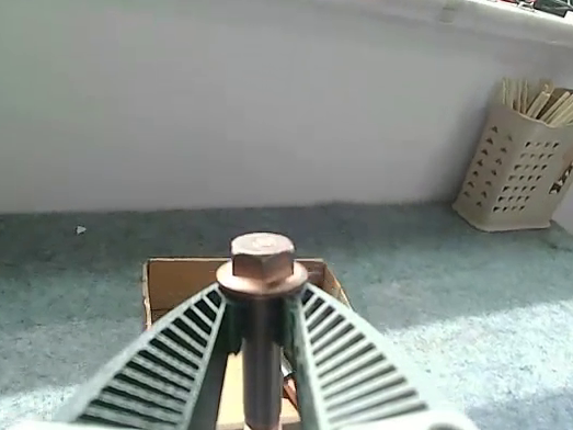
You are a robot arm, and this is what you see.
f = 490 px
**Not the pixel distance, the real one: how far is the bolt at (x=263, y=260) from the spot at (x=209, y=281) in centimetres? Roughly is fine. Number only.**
30

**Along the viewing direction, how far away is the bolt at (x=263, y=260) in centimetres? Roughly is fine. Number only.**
11

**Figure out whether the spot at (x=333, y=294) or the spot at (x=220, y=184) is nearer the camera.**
spot at (x=333, y=294)

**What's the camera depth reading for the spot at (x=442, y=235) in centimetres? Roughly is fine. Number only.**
64

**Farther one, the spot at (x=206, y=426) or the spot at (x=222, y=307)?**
spot at (x=222, y=307)

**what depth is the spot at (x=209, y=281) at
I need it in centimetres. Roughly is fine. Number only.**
41

